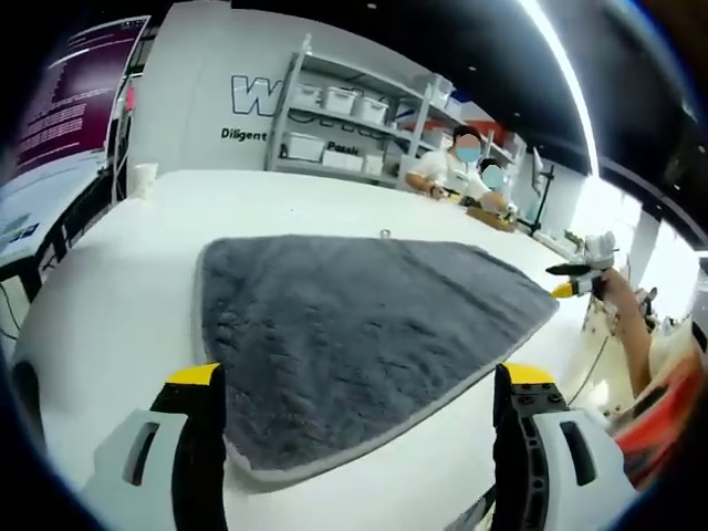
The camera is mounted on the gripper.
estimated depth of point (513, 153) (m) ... 3.71
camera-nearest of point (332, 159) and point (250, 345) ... point (250, 345)
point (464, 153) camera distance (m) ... 1.44
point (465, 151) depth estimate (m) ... 1.43
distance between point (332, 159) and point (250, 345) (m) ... 2.47
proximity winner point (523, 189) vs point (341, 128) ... point (341, 128)
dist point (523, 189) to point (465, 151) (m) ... 4.49
